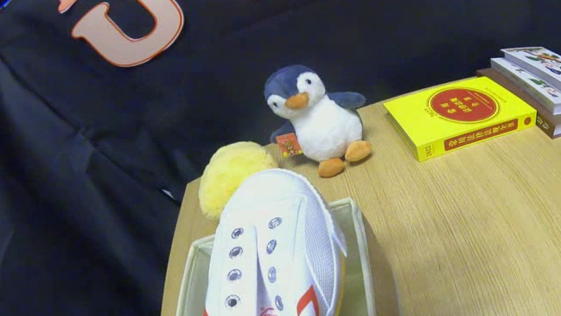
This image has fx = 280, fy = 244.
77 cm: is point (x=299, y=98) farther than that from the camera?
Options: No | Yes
No
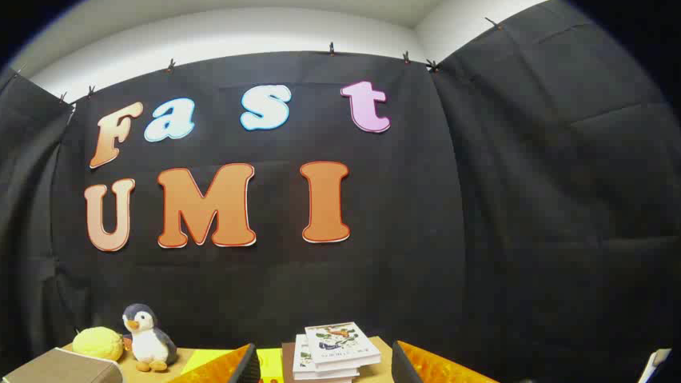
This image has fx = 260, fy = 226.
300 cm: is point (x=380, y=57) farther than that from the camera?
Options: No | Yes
No
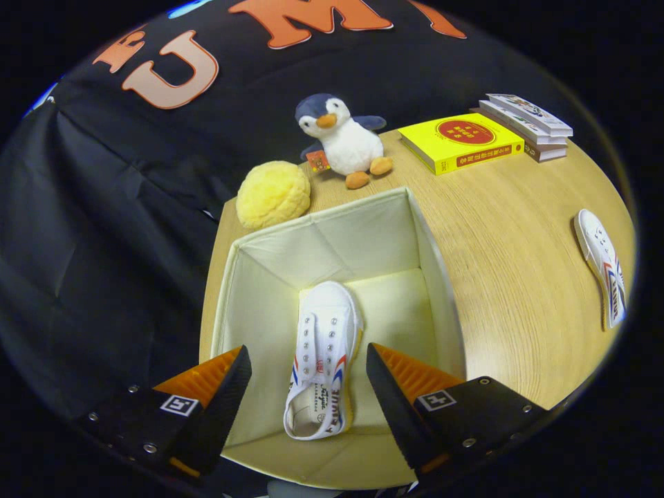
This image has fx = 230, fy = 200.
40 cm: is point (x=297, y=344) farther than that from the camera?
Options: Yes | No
No
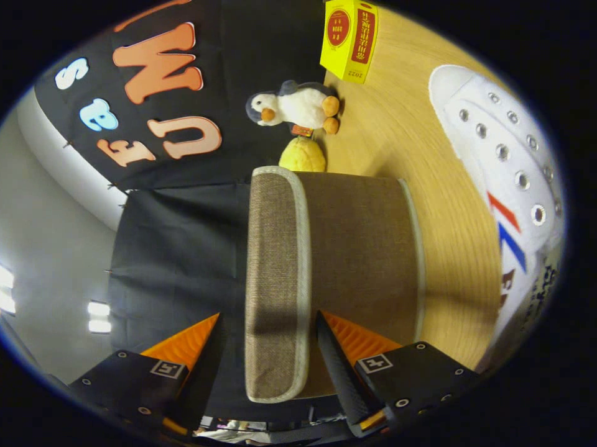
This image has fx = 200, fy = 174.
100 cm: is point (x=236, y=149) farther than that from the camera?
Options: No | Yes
No
